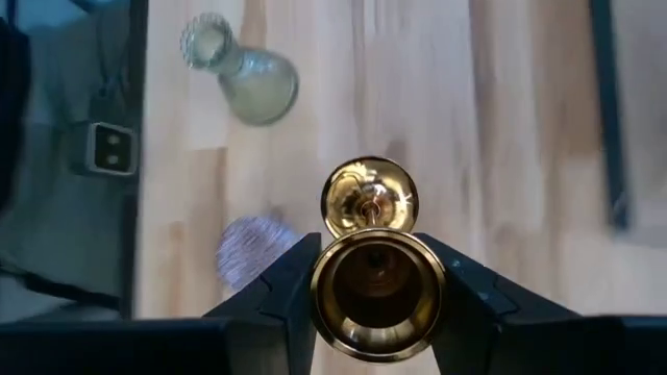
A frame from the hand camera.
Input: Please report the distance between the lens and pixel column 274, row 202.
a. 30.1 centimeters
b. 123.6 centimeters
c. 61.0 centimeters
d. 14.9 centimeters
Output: a
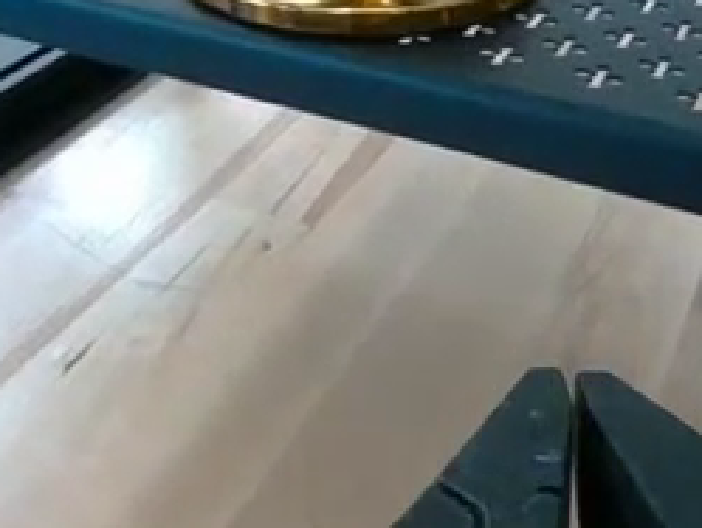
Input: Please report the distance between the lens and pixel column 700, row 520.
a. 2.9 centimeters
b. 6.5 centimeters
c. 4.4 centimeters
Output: b
